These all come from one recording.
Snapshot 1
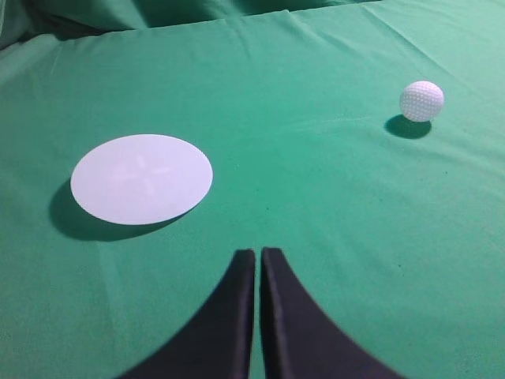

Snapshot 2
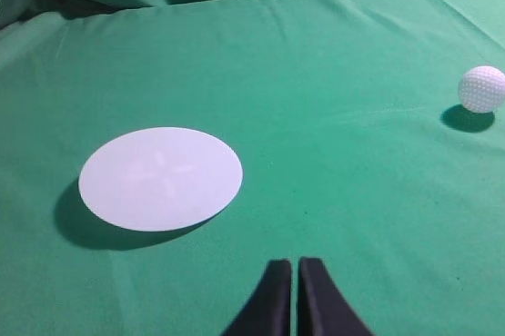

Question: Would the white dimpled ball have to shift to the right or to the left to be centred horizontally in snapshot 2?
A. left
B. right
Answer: A

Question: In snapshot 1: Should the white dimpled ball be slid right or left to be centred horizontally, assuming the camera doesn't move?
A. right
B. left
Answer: B

